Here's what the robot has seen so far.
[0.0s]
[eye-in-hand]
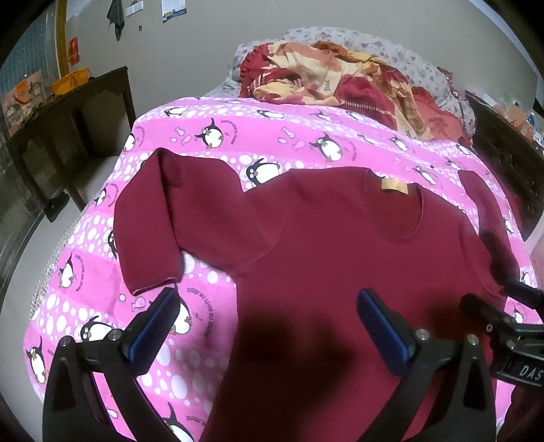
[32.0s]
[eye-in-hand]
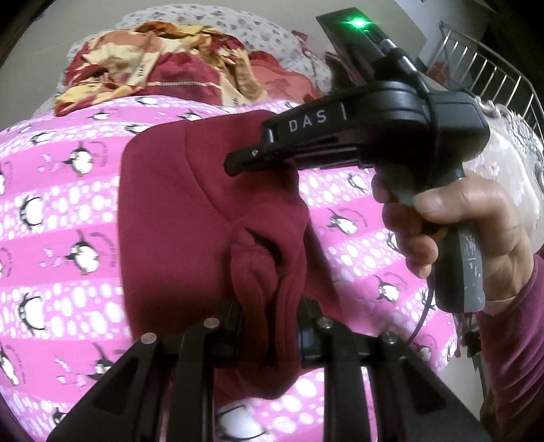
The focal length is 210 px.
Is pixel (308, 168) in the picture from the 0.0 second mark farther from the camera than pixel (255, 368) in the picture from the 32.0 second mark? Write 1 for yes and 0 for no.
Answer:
1
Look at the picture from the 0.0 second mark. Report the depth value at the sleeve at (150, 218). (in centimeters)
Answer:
22.4 cm
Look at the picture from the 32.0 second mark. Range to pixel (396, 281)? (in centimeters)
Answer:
29.9 cm
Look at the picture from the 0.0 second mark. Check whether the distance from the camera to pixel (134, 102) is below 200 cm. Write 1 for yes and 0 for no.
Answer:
1
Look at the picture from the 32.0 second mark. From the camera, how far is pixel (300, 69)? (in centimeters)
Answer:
81.4 cm
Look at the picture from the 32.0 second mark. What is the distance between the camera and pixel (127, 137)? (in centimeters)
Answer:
23.5 cm
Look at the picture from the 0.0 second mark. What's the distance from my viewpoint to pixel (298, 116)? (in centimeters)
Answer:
36.6 cm
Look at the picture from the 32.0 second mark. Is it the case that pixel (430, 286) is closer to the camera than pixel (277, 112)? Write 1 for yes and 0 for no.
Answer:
1
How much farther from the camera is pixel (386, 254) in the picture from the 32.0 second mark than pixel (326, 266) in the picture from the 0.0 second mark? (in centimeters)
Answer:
10.4 cm
